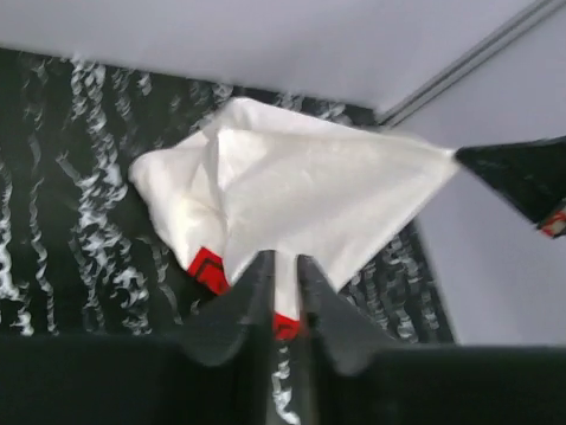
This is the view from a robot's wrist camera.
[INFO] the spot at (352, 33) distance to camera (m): 0.739
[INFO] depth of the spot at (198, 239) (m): 0.608
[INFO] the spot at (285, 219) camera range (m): 0.497
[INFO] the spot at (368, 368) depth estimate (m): 0.041
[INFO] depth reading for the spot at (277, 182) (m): 0.501
